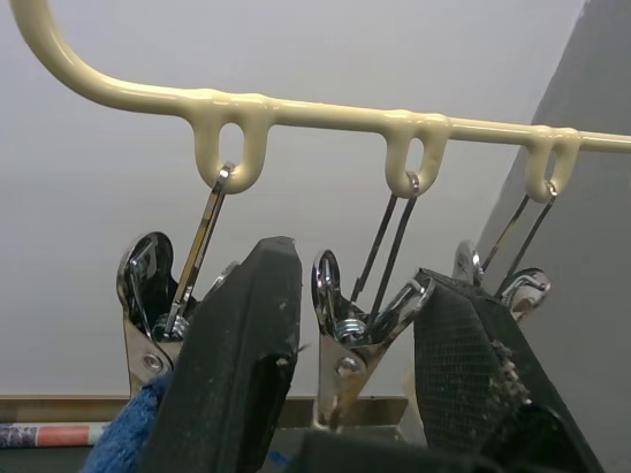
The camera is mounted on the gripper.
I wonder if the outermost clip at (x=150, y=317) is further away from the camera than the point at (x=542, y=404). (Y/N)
Y.
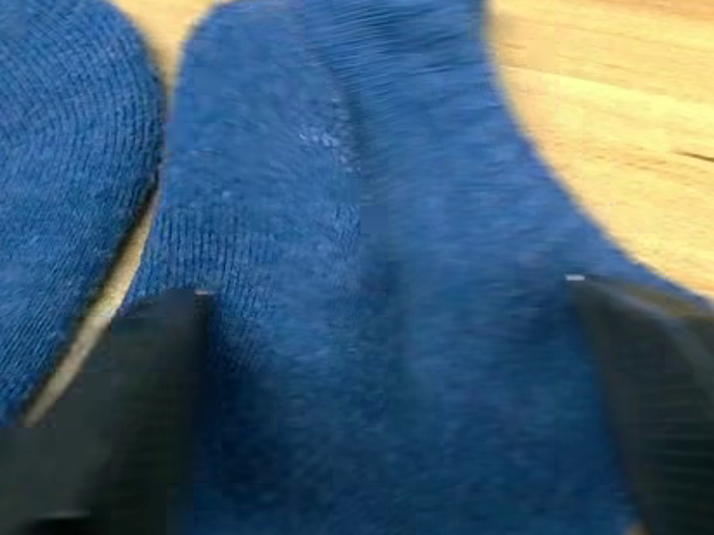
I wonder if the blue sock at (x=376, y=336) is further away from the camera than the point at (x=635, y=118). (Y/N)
N.
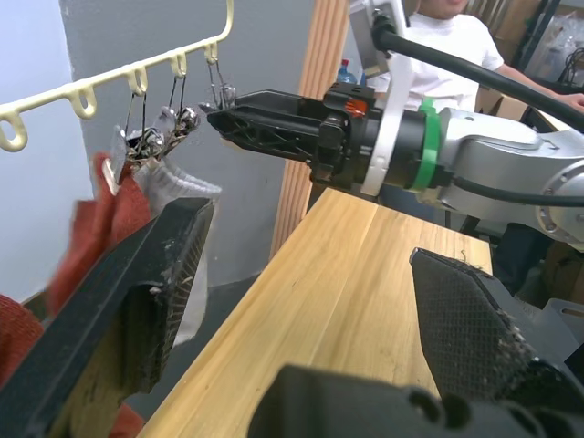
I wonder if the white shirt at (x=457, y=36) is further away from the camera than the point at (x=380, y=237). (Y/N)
Y.
